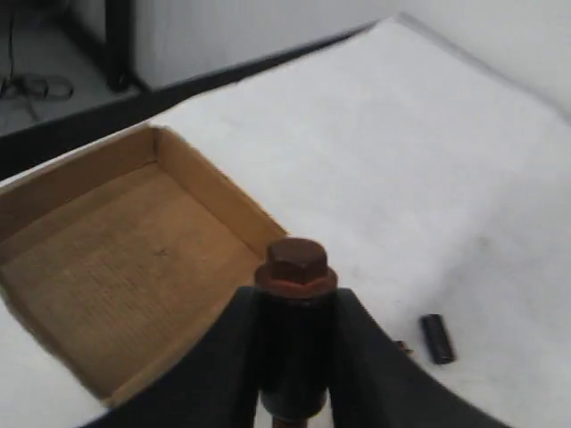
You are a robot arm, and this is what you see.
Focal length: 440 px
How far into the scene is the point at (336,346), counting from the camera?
From the viewpoint of this photo, the point at (336,346) is 0.099 meters away.
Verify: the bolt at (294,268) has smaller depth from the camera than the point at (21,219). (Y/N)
Y
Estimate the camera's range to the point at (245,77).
Relative to the camera, the point at (245,77) sits at a depth of 0.523 meters.
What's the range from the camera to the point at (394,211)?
The distance from the camera to the point at (394,211) comes out to 0.440 meters.
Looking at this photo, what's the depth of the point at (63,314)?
The image puts the point at (63,314) at a depth of 0.287 meters.
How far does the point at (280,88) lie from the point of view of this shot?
In camera coordinates, the point at (280,88) has a depth of 0.526 meters.
